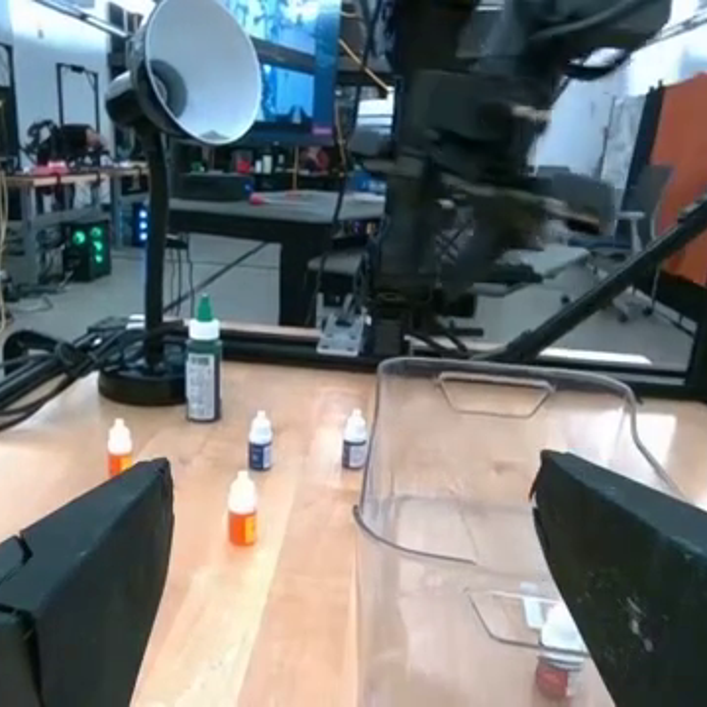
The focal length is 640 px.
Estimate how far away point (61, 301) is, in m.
4.198
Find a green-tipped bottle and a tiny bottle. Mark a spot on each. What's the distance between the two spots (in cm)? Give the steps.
Green-tipped bottle: at (203, 354), depth ≈ 59.3 cm
Tiny bottle: at (242, 497), depth ≈ 43.2 cm
Offset across the image ≈ 11.0 cm
Depth offset = 59.3 - 43.2 = 16.1 cm
Straight-line distance = √(offset across the image² + depth offset²) = √(11.0² + 16.1²) = 19.5 cm
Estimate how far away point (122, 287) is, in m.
4.636
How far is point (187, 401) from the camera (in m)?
0.611
